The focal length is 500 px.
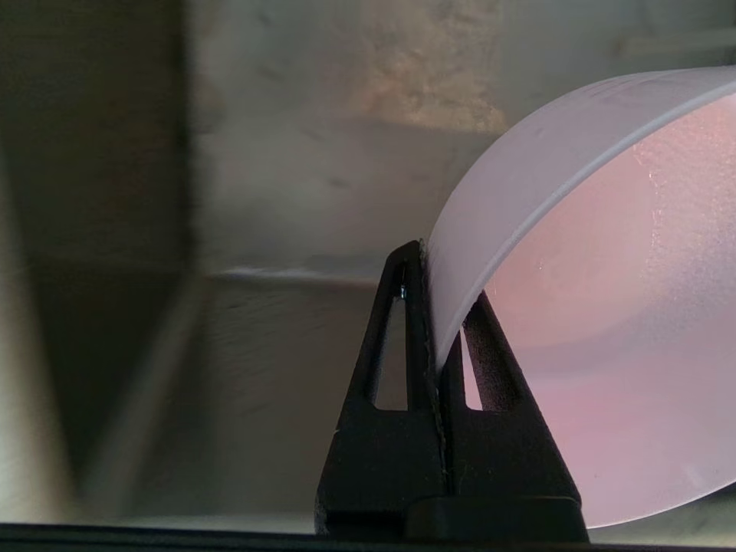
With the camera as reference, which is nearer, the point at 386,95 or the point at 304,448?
the point at 304,448

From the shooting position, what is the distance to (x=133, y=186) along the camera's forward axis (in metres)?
0.241

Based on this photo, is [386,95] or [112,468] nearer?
[112,468]

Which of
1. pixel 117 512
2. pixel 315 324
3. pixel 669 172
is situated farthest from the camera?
pixel 315 324

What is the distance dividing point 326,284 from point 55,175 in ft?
0.699

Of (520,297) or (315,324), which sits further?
(315,324)

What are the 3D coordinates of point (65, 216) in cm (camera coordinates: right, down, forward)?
(-11.1, -2.2, 18.3)

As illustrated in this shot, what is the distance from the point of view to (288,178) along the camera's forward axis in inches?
13.52

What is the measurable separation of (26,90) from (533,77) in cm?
30.3

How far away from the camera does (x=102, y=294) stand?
0.217 m

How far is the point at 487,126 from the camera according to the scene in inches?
13.89

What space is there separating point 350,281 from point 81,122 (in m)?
0.218

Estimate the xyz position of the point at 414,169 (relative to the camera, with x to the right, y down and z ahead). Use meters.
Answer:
(0.034, -0.076, 0.356)

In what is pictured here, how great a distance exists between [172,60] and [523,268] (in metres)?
0.229

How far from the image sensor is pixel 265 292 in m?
0.353

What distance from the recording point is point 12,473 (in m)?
0.172

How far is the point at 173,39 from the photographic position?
279 mm

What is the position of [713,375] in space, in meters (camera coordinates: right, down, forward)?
(0.107, 0.031, 0.150)

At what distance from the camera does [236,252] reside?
1.181 ft

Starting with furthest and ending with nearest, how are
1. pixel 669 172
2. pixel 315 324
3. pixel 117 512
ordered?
pixel 315 324
pixel 117 512
pixel 669 172

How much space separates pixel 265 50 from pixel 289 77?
21mm

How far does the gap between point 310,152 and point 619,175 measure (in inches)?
9.10

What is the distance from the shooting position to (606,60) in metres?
0.348
